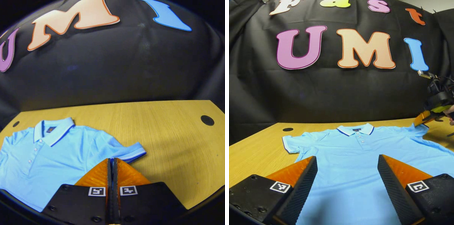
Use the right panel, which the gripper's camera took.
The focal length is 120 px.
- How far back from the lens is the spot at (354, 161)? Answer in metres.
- 0.263 m
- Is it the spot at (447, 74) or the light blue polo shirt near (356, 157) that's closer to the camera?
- the light blue polo shirt near (356, 157)
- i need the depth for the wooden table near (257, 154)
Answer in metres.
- 0.274 m
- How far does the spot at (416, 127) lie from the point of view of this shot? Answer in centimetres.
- 37.7 cm
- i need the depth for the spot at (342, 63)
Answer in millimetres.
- 603 mm
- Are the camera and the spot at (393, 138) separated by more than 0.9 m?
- no
